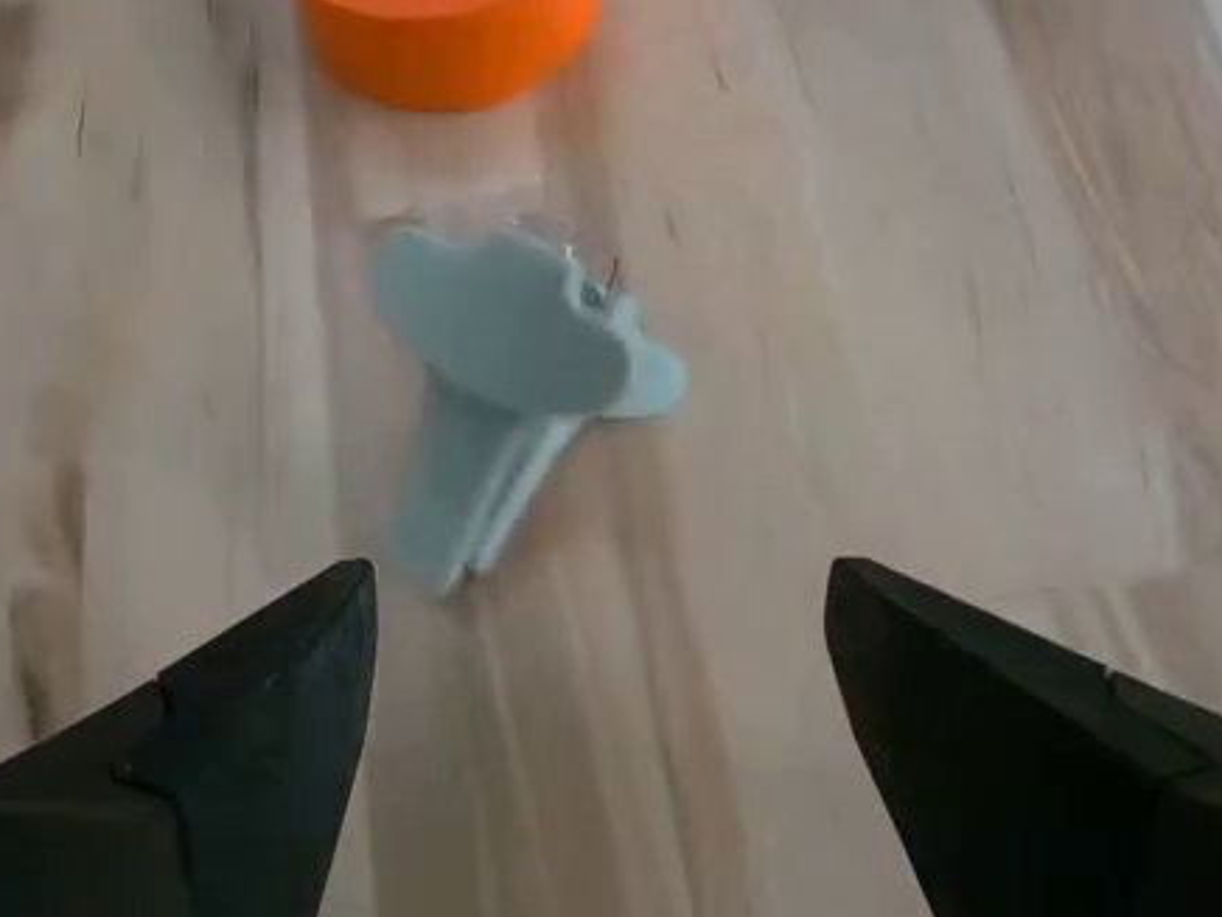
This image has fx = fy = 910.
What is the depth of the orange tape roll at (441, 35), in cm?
17.5
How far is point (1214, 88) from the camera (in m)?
0.163
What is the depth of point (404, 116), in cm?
17.9
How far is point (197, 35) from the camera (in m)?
0.192
